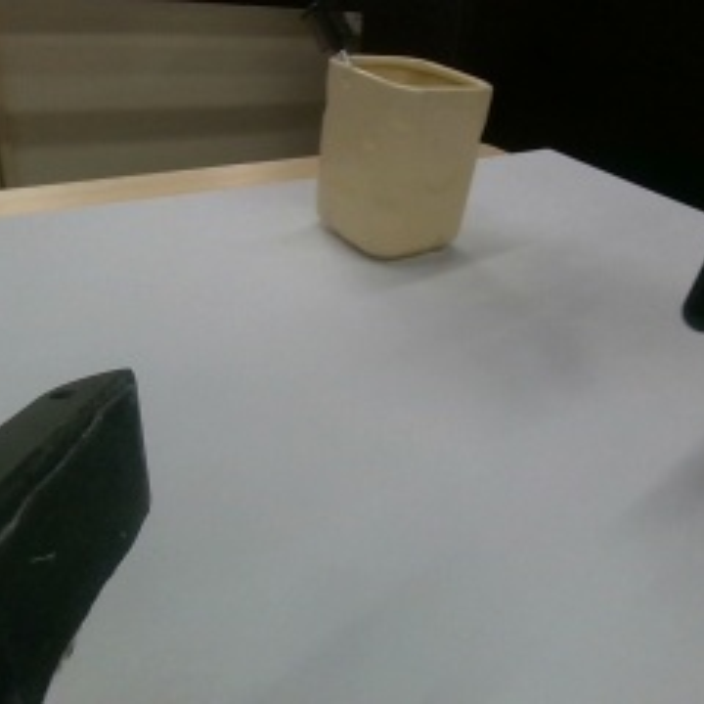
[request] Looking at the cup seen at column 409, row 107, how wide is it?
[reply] Maybe 10 centimetres.
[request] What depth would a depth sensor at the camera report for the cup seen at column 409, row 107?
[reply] 35 centimetres from the camera.
